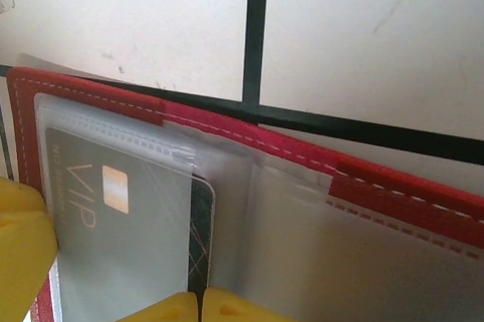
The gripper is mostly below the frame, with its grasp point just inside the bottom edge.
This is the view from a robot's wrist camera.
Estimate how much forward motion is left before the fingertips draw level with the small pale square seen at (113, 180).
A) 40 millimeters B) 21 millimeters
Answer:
B
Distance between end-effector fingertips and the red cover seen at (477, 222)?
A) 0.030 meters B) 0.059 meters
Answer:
B
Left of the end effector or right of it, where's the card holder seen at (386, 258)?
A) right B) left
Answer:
A
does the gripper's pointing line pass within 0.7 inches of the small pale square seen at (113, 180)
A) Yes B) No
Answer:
B
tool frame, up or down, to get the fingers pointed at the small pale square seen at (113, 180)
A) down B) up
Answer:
B
